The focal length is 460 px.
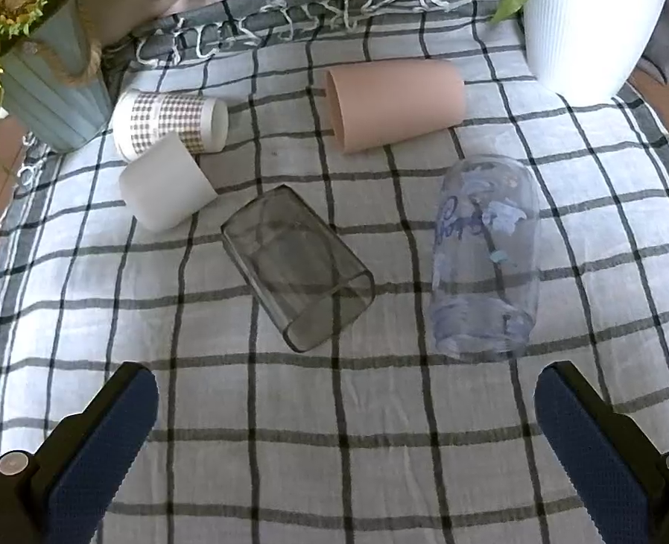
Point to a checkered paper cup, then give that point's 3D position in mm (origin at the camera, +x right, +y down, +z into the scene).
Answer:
(167, 121), at (-147, -130, 368)

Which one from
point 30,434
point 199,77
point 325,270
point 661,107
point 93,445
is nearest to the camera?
point 93,445

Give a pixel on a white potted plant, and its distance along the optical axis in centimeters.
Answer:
(592, 20), 29.1 centimeters

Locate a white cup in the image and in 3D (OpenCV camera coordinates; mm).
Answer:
(165, 193), at (-131, -59, 334)

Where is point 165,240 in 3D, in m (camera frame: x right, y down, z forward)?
(-0.144, -0.025, 0.371)

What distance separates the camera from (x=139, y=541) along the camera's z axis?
25.6 centimetres

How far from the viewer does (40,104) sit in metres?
0.378

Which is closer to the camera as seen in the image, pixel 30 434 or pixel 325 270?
pixel 325 270

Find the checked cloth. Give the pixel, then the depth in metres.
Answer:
(339, 467), 0.268 metres

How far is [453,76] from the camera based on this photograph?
0.339m

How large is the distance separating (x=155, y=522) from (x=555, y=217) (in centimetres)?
36.7

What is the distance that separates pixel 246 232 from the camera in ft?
0.968

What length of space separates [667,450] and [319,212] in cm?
31.4

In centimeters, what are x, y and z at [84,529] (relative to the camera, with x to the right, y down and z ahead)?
(-4.8, 5.1, 7.0)

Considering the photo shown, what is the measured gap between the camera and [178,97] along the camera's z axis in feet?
1.230

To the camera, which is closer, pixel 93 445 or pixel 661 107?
pixel 93 445

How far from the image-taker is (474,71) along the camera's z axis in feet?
1.357

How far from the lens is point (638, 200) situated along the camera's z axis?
0.318 meters

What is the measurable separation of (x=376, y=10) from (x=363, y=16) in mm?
17

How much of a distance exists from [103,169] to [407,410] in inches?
14.85

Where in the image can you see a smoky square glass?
(298, 277)

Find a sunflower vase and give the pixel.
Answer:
[56, 87]

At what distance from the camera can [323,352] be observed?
30.6 centimetres
